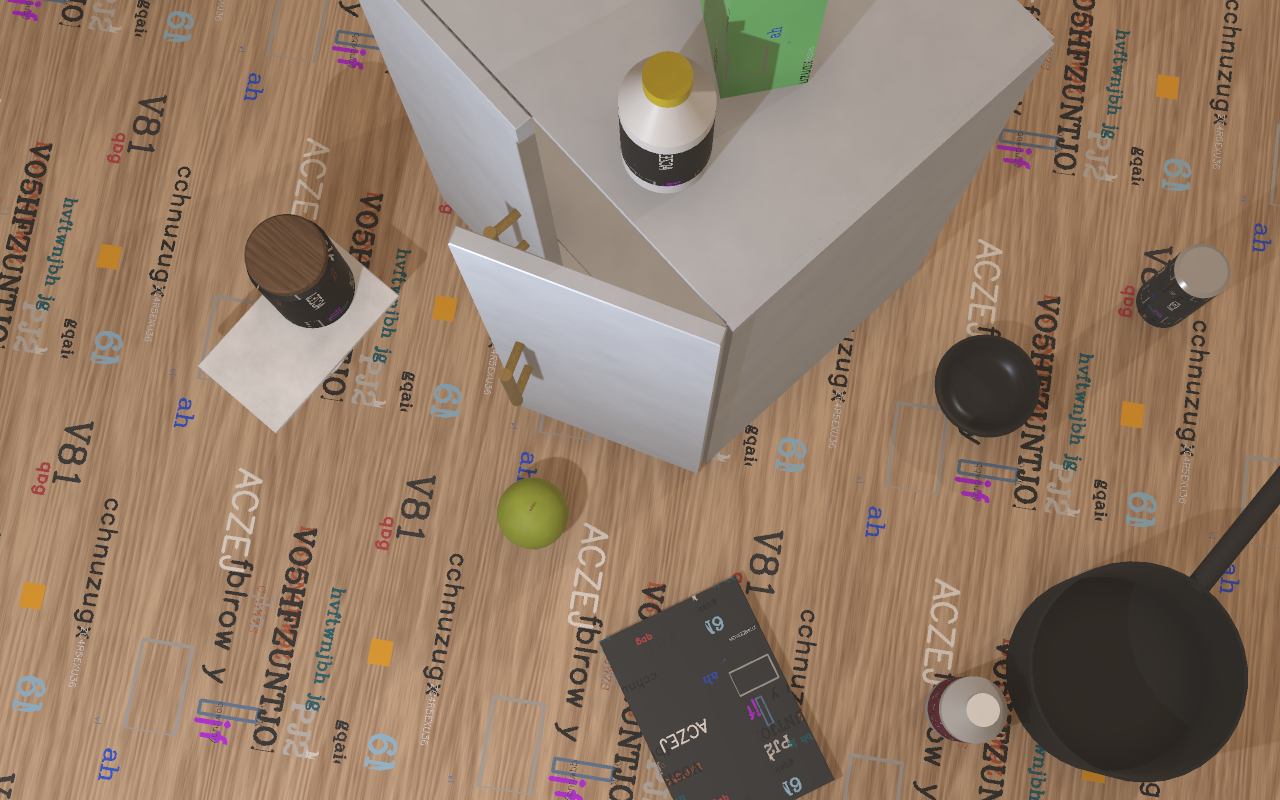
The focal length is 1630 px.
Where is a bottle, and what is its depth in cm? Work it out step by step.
Position in the image: (666, 122)
Edges: (619, 122), (714, 122)
Span in pixels = 714 - 619 = 95 px
True span ≈ 5.7 cm
Distance = focal length × true span / span in pixels = 1630 × 5.7 / 95 = 97.8 cm
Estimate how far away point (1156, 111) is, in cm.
171.0
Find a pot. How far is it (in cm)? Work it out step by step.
Position in the image: (1136, 662)
Edges: (1132, 561), (1227, 740)
Span in pixels = √((1227 - 1132)² + (740 - 561)²) = 203 px
True span ≈ 18.2 cm
Distance = focal length × true span / span in pixels = 1630 × 18.2 / 203 = 146.1 cm
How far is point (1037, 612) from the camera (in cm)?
153.5
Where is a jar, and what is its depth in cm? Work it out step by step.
Position in the image: (299, 270)
Edges: (269, 301), (330, 240)
Span in pixels = √((330 - 269)² + (301 - 240)²) = 86 px
True span ≈ 7.9 cm
Distance = focal length × true span / span in pixels = 1630 × 7.9 / 86 = 149.7 cm
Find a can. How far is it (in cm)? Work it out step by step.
Position in the image: (1183, 286)
Edges: (1166, 264), (1198, 307)
Span in pixels = √((1198 - 1166)² + (307 - 264)²) = 54 px
True span ≈ 5.1 cm
Distance = focal length × true span / span in pixels = 1630 × 5.1 / 54 = 153.9 cm
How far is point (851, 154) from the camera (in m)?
1.078
